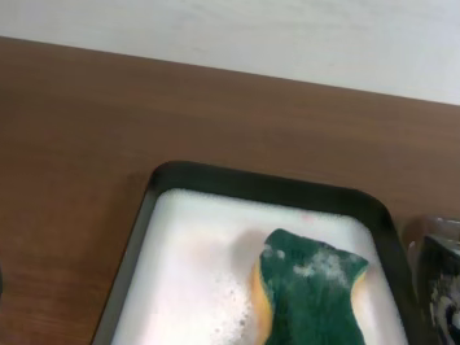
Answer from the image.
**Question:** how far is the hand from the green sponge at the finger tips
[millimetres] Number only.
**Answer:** 196

